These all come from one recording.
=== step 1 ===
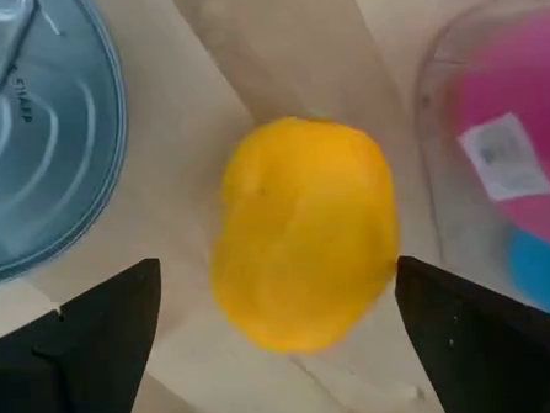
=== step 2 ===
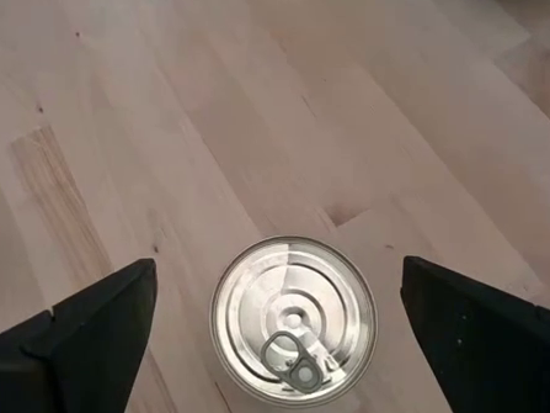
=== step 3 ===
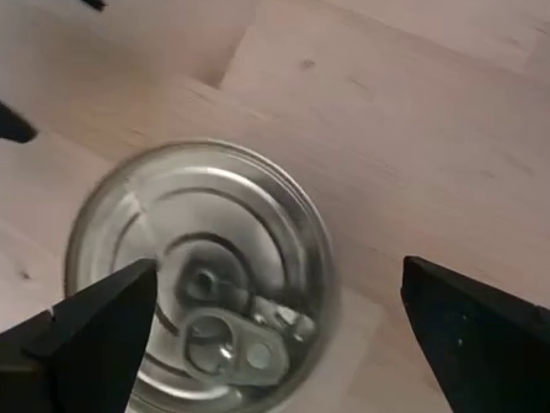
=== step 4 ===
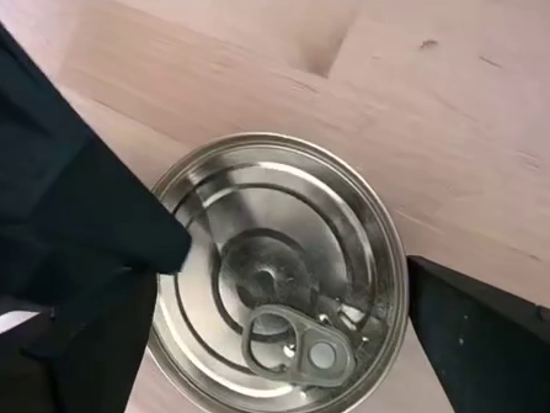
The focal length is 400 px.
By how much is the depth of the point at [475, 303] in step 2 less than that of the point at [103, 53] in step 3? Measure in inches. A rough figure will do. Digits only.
3

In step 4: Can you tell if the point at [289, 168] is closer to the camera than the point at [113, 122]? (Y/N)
Y.

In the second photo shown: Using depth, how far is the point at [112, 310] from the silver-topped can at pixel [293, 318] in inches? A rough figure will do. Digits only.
6

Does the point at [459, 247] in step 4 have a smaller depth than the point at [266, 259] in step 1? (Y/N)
N.

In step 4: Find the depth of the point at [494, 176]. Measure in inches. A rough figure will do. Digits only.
5

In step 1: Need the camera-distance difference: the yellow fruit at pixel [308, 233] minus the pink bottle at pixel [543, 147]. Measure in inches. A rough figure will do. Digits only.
-1

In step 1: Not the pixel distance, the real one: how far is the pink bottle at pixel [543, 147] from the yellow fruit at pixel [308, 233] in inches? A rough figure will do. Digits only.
3

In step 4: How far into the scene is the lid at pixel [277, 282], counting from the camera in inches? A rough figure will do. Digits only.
5

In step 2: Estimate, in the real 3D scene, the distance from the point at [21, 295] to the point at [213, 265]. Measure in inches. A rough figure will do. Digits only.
5

